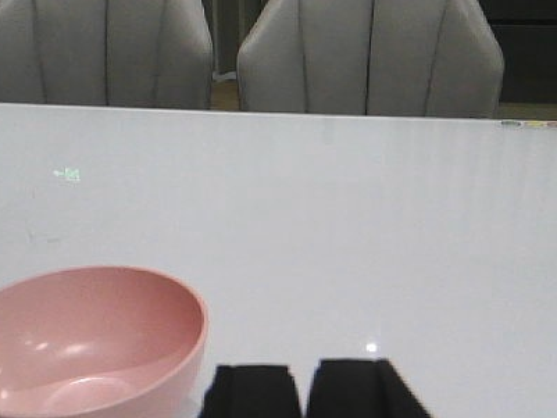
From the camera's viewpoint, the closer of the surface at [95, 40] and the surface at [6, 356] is the surface at [6, 356].
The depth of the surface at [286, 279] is 0.512 metres.
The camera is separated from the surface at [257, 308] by 0.474 metres.
